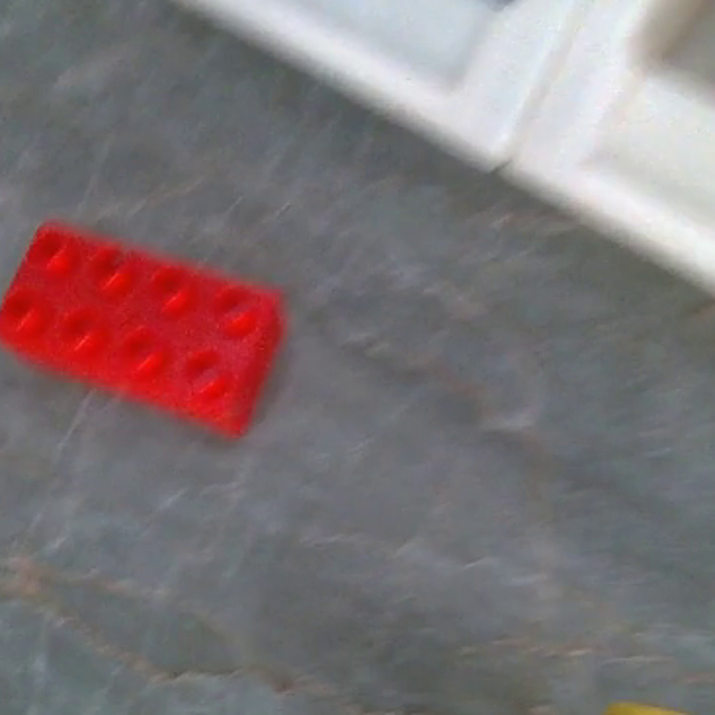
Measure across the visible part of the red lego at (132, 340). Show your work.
Actual span: about 3.2 cm
Edges: (115, 389), (163, 259)
Span in the image = sqrt((163 - 115)^2 + (389 - 259)^2) = 139 px
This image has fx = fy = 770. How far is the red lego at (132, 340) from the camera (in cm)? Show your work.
Distance = focal length * actual span / span in the image = 770 * 3.2 / 139 = 17.7 cm
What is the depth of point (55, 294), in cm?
18.1
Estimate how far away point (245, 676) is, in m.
0.174
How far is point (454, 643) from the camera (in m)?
0.169
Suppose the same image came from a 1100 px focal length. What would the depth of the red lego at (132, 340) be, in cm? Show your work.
Distance = focal length * actual span / span in the image = 1100 * 3.2 / 139 = 25.3 cm
